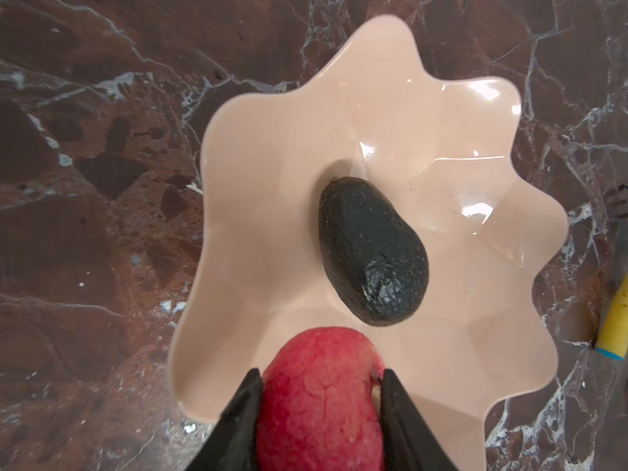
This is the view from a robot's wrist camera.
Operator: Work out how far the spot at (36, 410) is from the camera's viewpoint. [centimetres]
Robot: Close to 14.3 centimetres.
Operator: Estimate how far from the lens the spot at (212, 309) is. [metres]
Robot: Roughly 0.121 metres.
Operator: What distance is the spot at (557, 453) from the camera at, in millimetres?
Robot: Maybe 296 millimetres.
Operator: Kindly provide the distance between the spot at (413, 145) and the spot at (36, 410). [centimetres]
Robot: The distance is about 26.3 centimetres.
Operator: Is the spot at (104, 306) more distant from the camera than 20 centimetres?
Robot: No.
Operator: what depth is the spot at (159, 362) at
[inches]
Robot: The depth is 6.3 inches.
